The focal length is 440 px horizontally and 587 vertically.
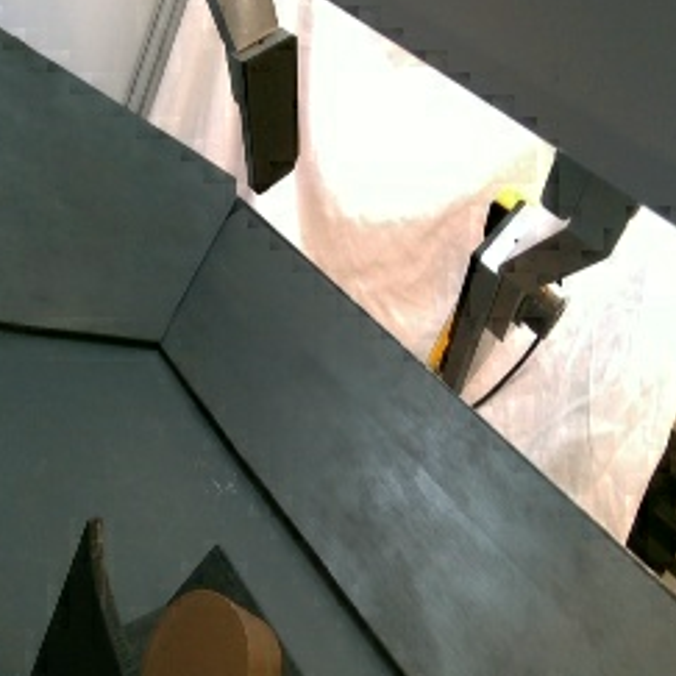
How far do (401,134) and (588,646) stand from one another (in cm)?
49.9

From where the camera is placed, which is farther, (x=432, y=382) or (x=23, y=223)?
(x=432, y=382)

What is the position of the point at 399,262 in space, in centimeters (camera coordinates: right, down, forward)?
(8.6, -7.9, 61.5)

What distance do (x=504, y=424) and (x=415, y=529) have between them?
0.181 meters

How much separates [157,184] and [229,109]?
0.322 metres

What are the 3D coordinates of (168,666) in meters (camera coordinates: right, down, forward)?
(-0.062, 0.090, 0.155)

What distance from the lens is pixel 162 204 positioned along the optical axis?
524 mm

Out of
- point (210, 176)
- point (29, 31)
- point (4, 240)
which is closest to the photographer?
point (4, 240)

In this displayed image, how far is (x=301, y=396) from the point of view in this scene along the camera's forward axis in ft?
1.528

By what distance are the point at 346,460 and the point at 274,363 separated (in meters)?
0.121

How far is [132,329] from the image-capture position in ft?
1.548

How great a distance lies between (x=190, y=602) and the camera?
0.164 metres

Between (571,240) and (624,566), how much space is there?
393mm

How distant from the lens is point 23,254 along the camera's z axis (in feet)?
1.256

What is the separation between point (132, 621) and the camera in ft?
0.793

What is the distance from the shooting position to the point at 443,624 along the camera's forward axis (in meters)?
0.356

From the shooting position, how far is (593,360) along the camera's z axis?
1.465ft

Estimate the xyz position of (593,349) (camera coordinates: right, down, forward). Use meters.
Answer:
(0.264, 0.009, 0.451)

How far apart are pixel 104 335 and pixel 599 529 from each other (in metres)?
0.503

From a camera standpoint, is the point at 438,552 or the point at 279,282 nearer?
the point at 438,552

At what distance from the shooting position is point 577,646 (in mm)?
350

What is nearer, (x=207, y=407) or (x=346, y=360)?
(x=207, y=407)

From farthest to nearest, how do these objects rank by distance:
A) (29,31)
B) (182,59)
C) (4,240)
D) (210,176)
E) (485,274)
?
(182,59), (29,31), (210,176), (4,240), (485,274)
